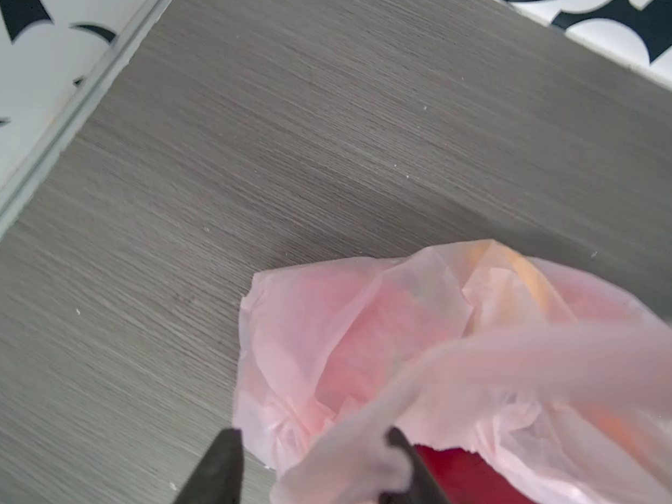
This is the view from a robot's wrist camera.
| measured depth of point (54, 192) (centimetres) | 28.7 |
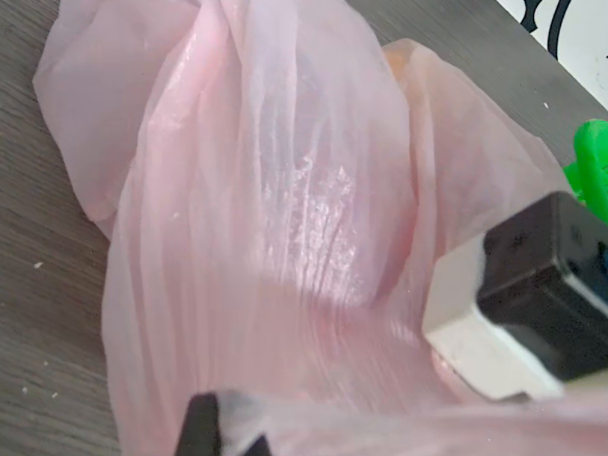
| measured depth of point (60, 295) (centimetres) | 19.3 |
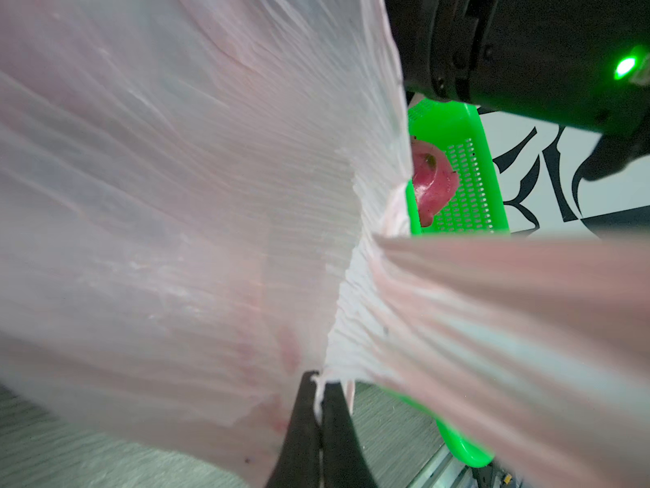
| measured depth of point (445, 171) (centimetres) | 30.1 |
